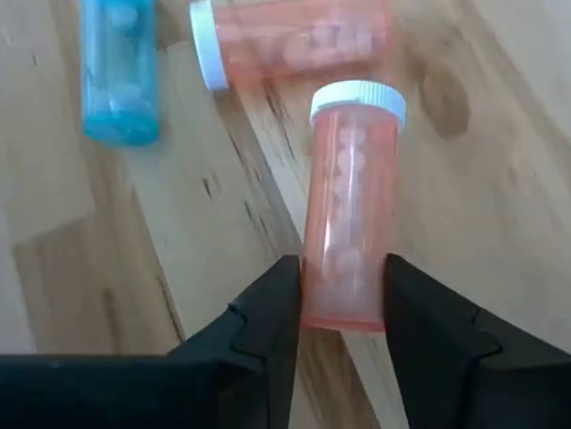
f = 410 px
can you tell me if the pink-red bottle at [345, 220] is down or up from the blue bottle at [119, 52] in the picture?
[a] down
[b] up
a
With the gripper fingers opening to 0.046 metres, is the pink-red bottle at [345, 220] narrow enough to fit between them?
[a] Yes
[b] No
a
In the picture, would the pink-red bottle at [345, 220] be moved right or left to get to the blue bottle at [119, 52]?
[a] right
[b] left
b
